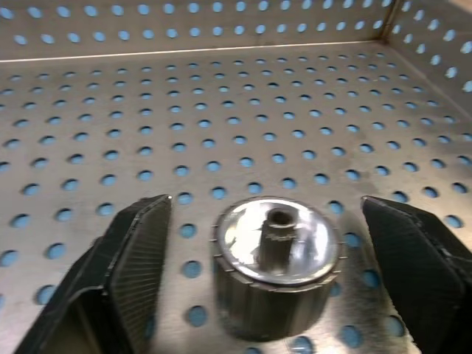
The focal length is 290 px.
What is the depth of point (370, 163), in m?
0.13
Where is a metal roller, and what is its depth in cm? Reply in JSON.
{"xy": [277, 248], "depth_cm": 6.8}
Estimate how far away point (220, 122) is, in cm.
14.7
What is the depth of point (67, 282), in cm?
5.9
